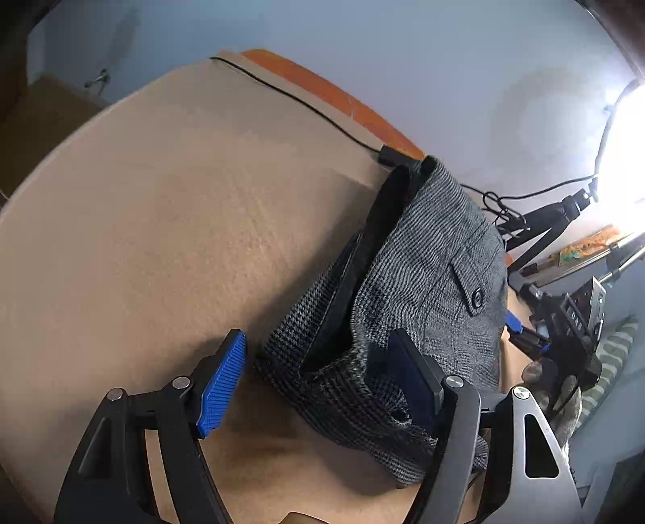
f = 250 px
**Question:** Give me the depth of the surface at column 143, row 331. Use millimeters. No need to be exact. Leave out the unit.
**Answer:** 97

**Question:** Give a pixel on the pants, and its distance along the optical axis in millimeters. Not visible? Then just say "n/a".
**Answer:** column 423, row 290, 149 mm

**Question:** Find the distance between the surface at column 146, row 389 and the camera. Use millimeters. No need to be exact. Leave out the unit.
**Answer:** 87

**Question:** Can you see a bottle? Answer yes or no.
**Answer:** No.

